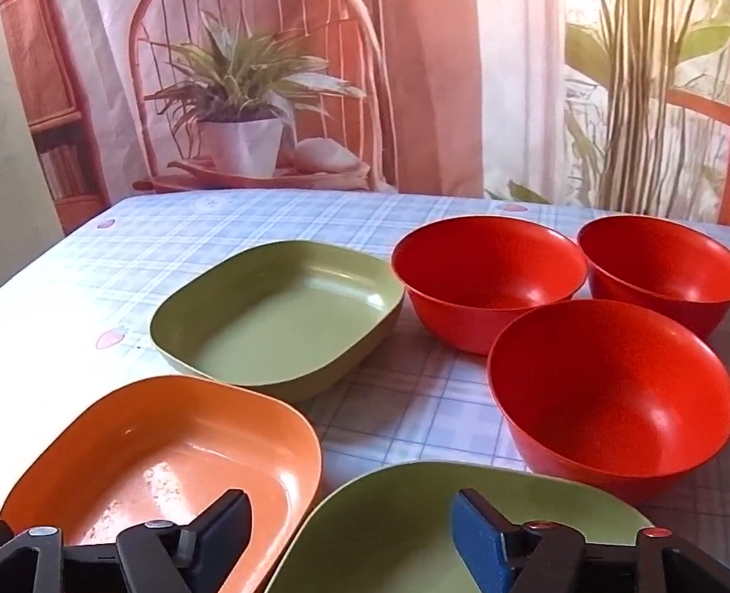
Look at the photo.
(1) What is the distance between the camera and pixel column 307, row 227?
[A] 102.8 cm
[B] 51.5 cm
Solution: [B]
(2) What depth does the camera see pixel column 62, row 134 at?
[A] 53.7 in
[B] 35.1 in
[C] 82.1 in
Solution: [B]
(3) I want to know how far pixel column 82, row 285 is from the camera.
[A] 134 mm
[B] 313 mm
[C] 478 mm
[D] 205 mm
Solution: [C]
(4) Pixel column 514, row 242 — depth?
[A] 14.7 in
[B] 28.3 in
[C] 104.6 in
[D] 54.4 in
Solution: [A]
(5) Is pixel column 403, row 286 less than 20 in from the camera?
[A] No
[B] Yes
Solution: [B]
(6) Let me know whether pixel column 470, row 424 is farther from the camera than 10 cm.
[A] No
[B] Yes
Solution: [B]
